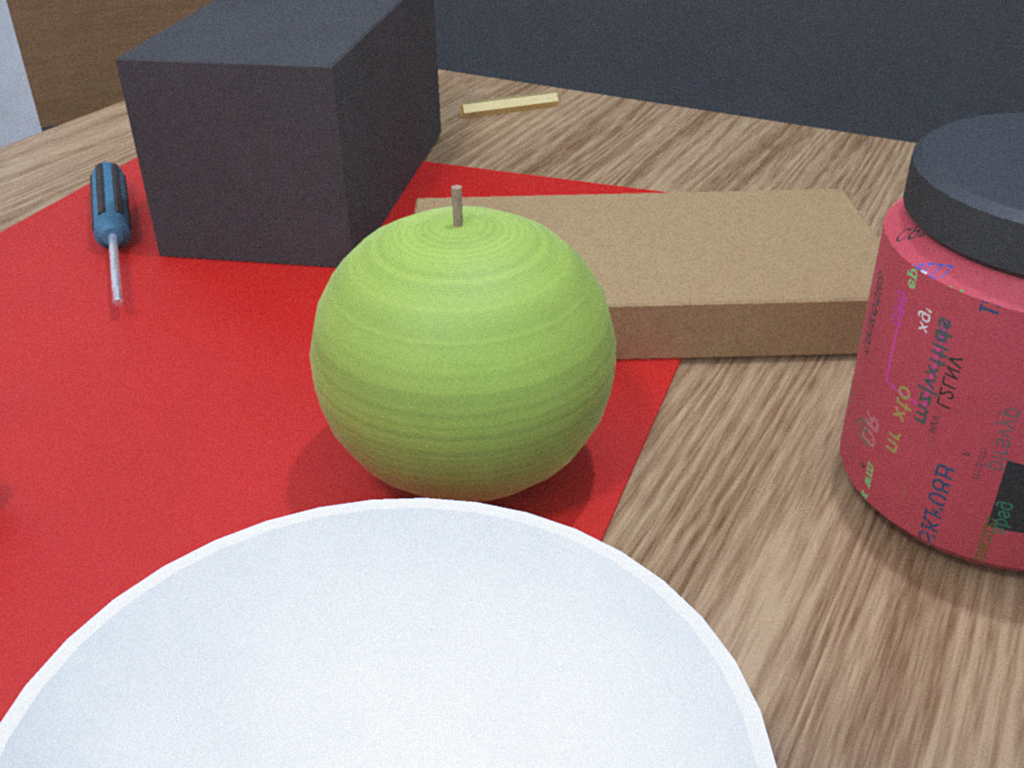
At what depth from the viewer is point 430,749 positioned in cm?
21.3

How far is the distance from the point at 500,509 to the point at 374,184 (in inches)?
9.40

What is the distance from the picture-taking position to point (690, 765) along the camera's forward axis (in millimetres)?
183

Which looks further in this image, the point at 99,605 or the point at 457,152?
the point at 457,152

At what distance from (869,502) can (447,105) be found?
37.5 centimetres

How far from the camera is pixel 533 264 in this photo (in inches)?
9.87

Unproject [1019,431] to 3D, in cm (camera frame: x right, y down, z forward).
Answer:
(11.6, 1.1, 23.5)

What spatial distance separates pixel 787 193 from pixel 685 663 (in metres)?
0.263

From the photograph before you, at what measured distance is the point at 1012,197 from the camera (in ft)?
0.733

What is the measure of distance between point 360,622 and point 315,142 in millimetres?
214

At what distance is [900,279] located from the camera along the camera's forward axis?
0.247m

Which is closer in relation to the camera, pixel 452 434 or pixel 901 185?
pixel 452 434

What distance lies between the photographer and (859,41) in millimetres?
581

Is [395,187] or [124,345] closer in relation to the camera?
[124,345]

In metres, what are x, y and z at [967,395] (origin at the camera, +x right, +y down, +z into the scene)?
(0.105, 0.003, 0.238)

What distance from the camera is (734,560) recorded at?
26.7 cm

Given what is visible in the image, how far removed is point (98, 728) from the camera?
0.188 metres
